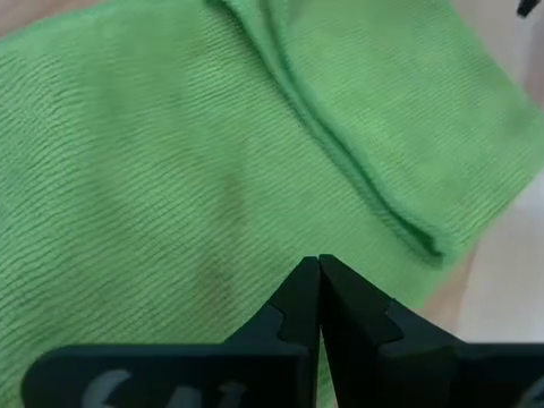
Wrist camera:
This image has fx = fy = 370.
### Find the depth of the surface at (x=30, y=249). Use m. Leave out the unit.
0.096

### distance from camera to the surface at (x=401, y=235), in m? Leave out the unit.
0.133

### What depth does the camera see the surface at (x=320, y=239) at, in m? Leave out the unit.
0.124

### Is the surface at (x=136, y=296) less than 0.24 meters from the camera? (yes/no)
Yes

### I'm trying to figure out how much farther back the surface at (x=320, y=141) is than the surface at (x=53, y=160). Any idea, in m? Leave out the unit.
0.032

